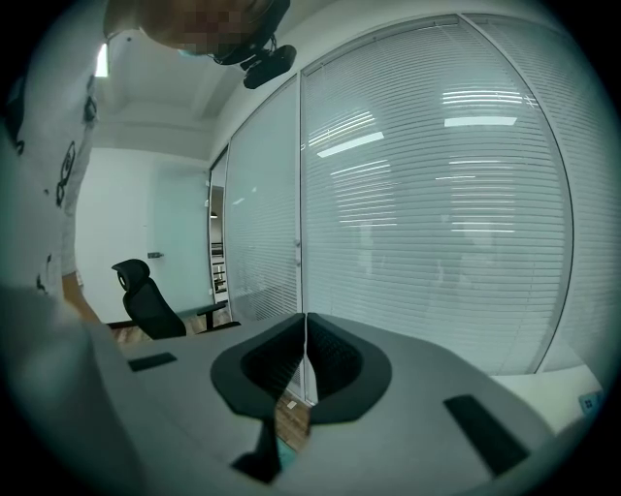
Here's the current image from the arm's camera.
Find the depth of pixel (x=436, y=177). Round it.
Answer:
34 cm from the camera.
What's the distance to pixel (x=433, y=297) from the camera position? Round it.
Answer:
Its depth is about 36 cm.
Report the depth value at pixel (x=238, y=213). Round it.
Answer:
112 cm, roughly.
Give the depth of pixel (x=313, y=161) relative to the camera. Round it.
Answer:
Depth: 62 cm.
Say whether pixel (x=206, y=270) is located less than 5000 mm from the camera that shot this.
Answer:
yes
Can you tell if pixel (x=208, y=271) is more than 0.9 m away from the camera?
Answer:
yes
